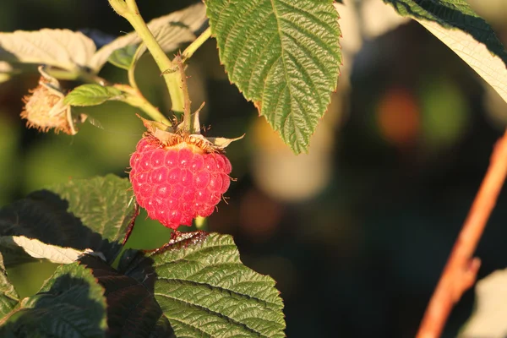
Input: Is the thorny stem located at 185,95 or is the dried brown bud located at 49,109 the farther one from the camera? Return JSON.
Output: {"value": "dried brown bud"}
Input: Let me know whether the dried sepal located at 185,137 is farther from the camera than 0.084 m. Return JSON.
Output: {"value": true}
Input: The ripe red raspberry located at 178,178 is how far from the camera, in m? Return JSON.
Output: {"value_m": 0.175}
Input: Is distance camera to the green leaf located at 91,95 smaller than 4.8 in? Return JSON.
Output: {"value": false}
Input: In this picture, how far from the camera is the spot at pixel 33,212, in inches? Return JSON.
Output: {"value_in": 7.6}
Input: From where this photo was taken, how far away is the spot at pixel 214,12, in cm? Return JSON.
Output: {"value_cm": 15.5}
